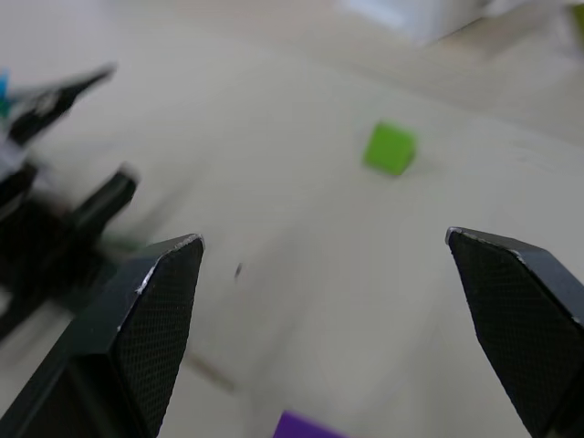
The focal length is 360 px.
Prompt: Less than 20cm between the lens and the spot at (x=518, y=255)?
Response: yep

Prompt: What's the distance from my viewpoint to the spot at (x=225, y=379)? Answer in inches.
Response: 6.4in

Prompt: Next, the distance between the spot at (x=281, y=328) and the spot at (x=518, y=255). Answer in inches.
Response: 4.9in

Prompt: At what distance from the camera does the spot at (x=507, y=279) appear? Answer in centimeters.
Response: 7.4cm

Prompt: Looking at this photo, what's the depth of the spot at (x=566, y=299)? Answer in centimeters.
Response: 6.2cm

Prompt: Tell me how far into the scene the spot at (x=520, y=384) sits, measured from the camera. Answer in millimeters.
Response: 71mm

